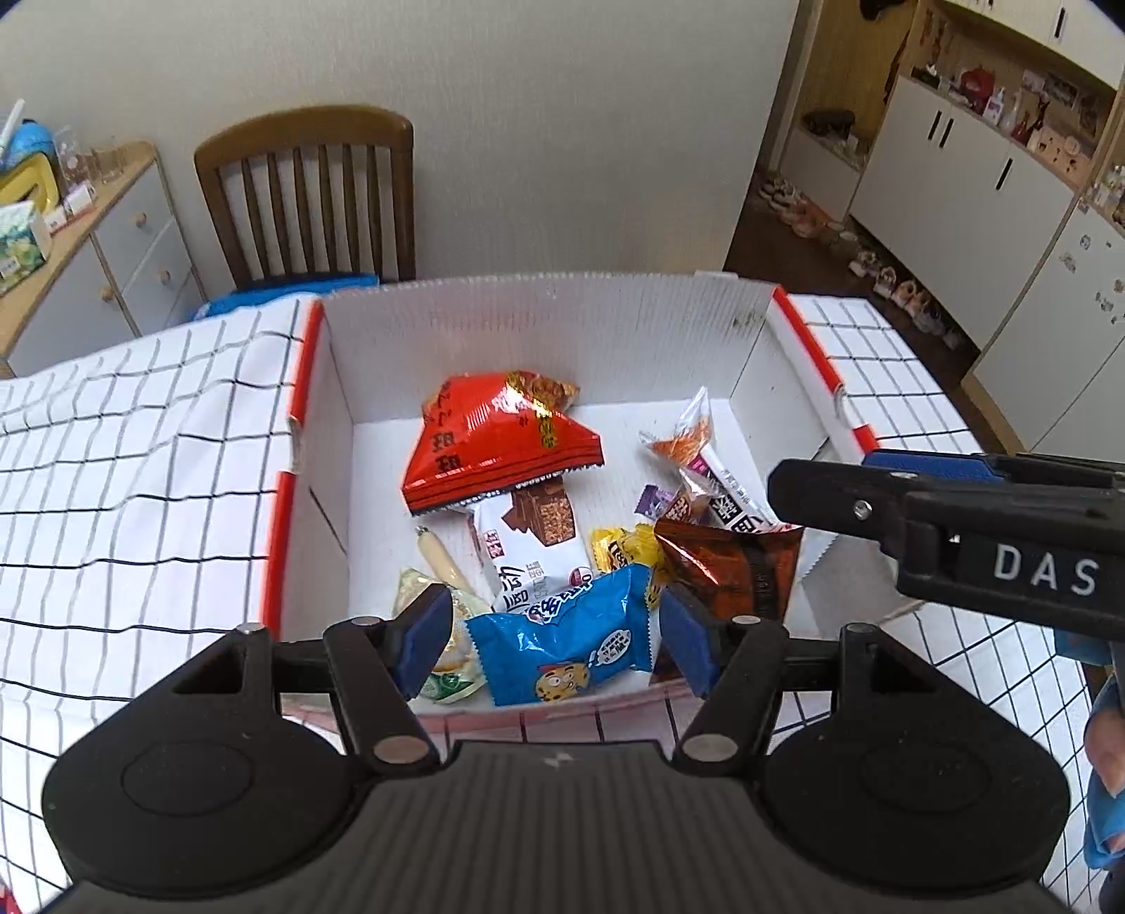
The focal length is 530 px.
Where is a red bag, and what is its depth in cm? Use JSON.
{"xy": [493, 433], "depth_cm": 26.0}
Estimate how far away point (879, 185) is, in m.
1.733
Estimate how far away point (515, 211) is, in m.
1.003
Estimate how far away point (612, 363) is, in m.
0.325
